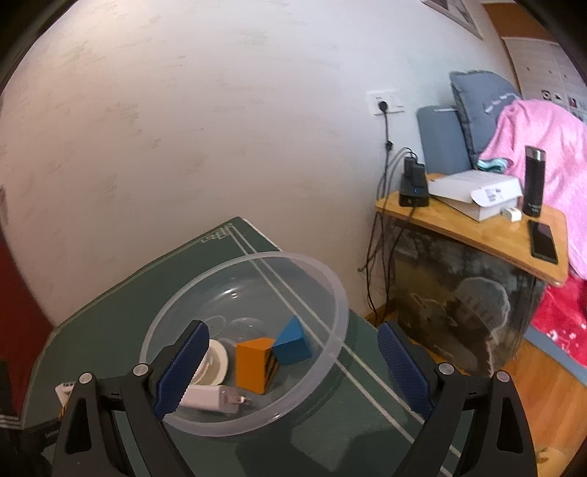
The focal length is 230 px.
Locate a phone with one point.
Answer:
[542,246]

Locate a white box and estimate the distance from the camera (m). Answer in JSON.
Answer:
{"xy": [473, 191], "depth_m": 0.377}

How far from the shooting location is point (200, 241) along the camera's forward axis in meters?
0.511

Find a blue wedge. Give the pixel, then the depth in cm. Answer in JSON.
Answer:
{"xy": [291, 343], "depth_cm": 16.7}

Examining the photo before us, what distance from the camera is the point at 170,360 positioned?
0.233 feet

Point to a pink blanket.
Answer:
[542, 146]

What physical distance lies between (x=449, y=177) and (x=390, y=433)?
676 mm

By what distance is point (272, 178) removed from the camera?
1.904ft

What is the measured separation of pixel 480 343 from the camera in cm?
50.1

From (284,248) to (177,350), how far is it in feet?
1.943

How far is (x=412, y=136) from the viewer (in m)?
0.703

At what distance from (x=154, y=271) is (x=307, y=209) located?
17.60 inches

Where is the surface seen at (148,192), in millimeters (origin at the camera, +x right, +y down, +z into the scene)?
(-368, -165, 465)

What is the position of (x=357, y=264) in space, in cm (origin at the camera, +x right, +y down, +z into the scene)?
(22.5, 2.2, 79.9)

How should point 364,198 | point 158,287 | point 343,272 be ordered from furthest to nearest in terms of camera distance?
1. point 343,272
2. point 364,198
3. point 158,287

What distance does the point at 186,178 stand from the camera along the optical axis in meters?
0.495

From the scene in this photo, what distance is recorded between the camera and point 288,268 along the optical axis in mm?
275

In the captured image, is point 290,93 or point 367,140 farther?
point 367,140

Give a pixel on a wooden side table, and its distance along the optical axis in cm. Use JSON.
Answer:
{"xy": [477, 235], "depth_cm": 38.6}

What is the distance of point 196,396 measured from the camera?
0.138 meters

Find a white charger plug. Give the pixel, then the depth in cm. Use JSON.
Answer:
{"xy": [208, 397], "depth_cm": 13.6}

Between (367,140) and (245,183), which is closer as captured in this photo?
(245,183)

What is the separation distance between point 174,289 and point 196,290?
11.5cm
